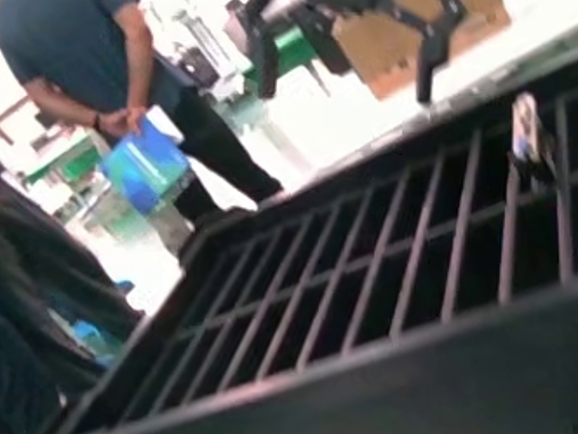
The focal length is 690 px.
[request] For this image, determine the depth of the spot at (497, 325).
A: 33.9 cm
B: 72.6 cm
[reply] A: 33.9 cm
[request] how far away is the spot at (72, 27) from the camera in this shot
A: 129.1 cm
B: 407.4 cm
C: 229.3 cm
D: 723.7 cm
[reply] C: 229.3 cm
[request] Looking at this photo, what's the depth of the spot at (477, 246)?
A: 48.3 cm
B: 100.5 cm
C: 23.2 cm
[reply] A: 48.3 cm
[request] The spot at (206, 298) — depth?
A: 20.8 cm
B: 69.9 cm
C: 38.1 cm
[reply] B: 69.9 cm
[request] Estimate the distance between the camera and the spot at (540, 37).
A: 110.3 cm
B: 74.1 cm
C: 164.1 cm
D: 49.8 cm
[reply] A: 110.3 cm
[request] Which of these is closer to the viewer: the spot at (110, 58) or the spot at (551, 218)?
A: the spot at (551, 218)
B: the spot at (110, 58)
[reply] A: the spot at (551, 218)
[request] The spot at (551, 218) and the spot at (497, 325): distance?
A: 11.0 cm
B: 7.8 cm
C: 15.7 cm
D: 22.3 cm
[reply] C: 15.7 cm
